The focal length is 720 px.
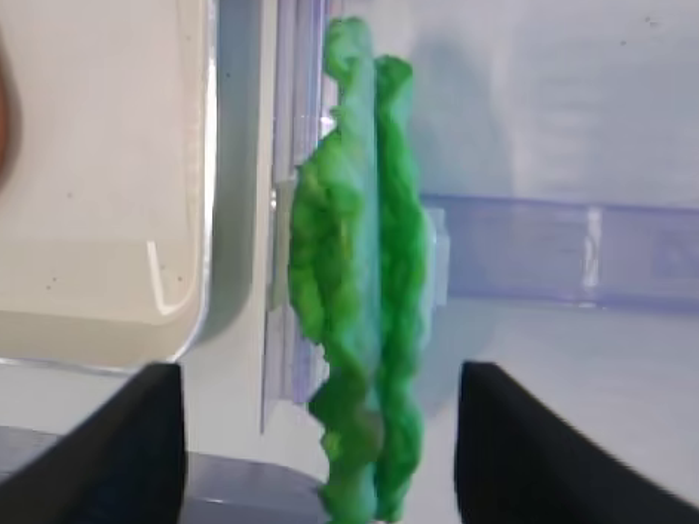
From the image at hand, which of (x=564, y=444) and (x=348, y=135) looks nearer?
(x=564, y=444)

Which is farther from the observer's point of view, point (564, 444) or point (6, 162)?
point (6, 162)

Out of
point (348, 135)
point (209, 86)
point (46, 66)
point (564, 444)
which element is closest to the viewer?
point (564, 444)

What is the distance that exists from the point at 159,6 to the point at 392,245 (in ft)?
0.477

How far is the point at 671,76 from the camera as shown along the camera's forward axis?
0.736ft

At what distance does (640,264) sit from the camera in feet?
0.773

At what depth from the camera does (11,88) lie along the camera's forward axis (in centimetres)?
25.1

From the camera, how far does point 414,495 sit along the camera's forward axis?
26.0 centimetres

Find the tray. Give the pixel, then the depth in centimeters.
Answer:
(192, 150), 24.7 centimeters

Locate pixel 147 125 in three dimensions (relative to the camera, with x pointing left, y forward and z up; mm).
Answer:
(69, 247, 47)

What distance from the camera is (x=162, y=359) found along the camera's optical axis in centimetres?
23.8

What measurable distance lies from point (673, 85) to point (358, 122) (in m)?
0.141

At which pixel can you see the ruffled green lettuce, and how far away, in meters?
[362,269], 0.118 meters

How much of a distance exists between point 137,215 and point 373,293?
0.501 feet

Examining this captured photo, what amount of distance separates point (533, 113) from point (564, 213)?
0.033m

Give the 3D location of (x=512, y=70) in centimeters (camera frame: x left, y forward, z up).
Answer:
(-5.1, 22.9, 6.0)

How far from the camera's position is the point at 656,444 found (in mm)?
246

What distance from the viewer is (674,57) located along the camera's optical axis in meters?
0.223

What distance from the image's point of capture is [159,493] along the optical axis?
0.104 metres
